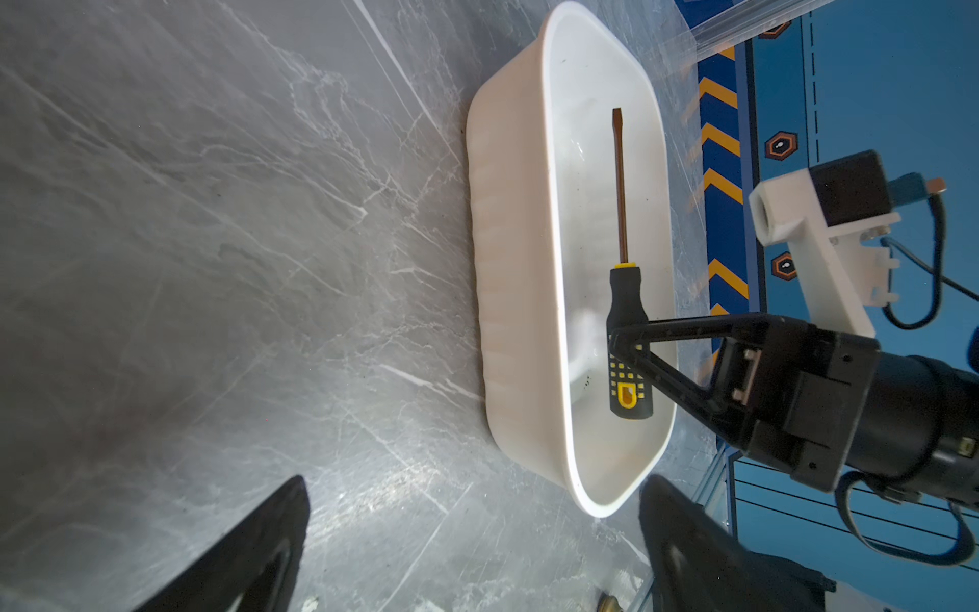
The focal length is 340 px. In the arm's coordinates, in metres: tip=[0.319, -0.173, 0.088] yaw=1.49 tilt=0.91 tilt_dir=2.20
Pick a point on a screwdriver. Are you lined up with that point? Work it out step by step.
Screwdriver: pixel (630, 400)
Spot straight below the gripper: (354, 438)
Offset right in the image ≈ 0.159 m
Offset up in the image ≈ 0.001 m
Image right, in the arm's axes = (cos(yaw), sin(yaw)) = (cos(1.49), sin(1.49)) = (0.081, 0.997)
Image up, in the arm's axes = (-sin(yaw), cos(yaw)) = (-0.997, 0.081)
Move = offset right * image right + offset up * image up = 0.159 * (0.081, 0.997) + 0.001 * (-0.997, 0.081) = (0.012, 0.159) m
Goal = tip + move = (0.319, -0.173) + (0.012, 0.159) = (0.331, -0.014) m
Length of the move = sqrt(0.012^2 + 0.159^2) = 0.159 m
Lined up (within 0.02 m)? 0.159 >= 0.02, so no
